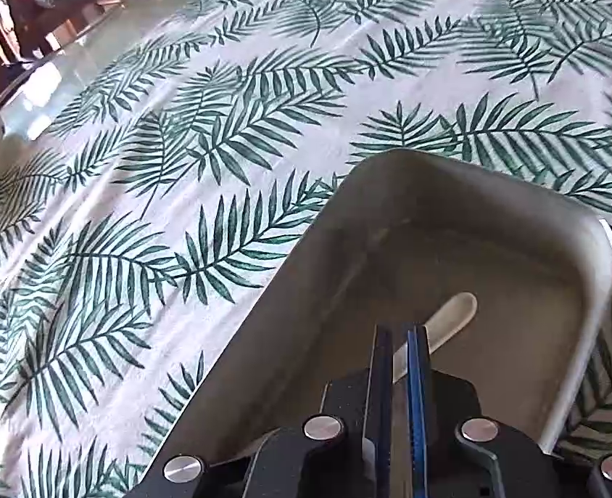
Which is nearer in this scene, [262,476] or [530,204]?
[262,476]

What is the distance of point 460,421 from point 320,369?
0.132 meters

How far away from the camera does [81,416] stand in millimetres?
236

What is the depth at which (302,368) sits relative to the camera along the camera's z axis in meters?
0.211

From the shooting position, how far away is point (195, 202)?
300 millimetres

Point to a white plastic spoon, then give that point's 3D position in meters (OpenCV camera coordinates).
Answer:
(452,311), at (0.067, 0.030, 0.197)

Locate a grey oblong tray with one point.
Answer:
[594,315]

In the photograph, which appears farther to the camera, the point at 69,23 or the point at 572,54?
the point at 69,23

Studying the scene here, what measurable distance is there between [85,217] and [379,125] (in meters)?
0.238

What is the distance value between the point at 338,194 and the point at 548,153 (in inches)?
5.54

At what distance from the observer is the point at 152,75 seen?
1.395 ft

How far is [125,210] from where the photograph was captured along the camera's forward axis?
0.321 m

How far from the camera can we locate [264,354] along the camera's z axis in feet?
0.610

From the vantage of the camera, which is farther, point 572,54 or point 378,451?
point 572,54

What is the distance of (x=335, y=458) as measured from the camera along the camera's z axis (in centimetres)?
7.7

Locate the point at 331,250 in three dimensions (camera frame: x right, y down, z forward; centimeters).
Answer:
(1.1, 0.0, 20.3)

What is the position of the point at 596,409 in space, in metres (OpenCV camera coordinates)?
(0.123, 0.073, 0.156)

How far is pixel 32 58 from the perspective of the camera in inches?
45.44

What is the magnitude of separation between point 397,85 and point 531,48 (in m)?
0.116
